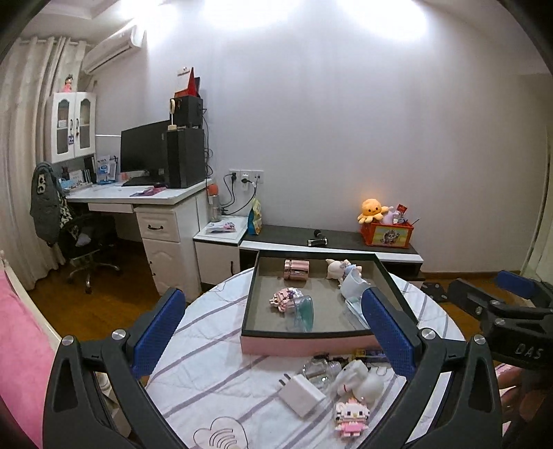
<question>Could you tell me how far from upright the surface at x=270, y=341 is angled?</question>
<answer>5°</answer>
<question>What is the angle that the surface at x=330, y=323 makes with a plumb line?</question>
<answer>89°</answer>
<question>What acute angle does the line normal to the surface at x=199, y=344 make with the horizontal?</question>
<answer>90°</answer>
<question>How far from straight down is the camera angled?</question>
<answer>67°</answer>
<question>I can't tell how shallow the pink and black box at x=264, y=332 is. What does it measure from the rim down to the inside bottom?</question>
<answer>0.052 m</answer>
